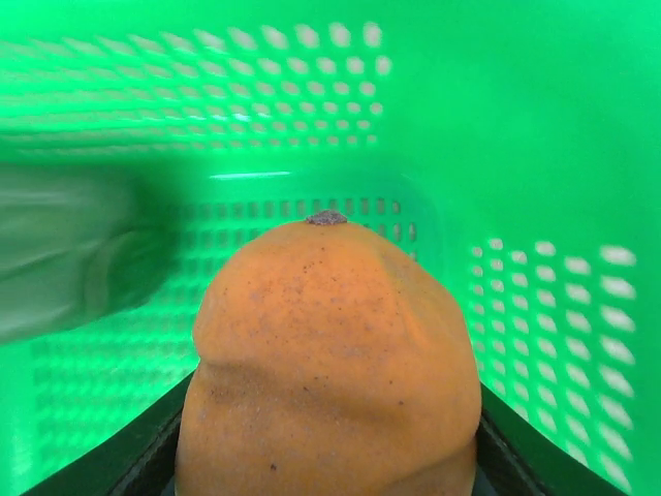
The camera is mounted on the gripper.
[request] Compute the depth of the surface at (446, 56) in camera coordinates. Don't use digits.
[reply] Nine centimetres
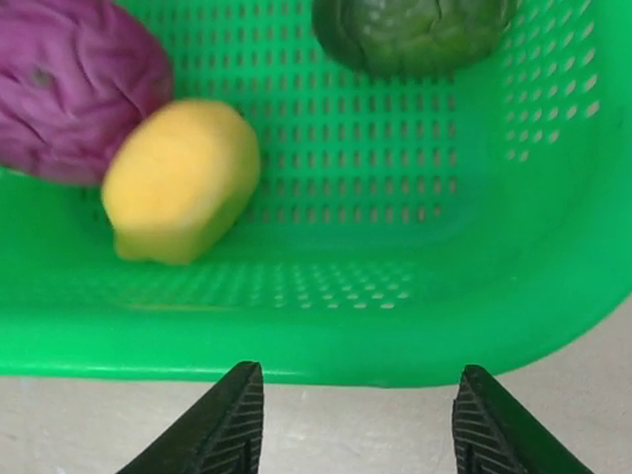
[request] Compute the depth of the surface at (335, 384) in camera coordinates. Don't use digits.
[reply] Twelve centimetres
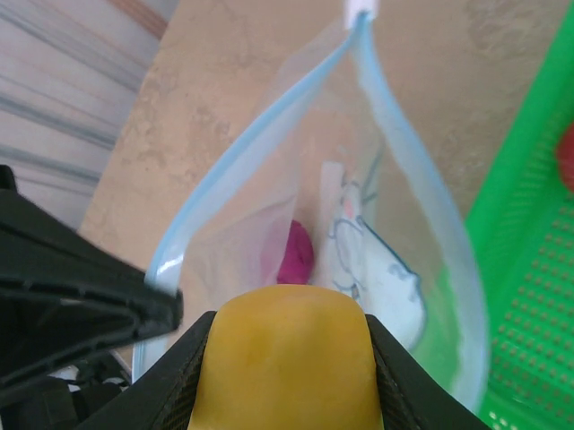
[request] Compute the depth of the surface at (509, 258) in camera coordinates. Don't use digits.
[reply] Twenty-eight centimetres
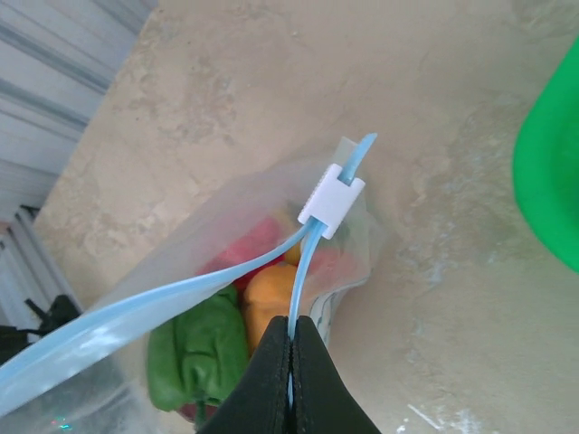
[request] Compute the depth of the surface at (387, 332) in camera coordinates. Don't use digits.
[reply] Twenty-nine centimetres
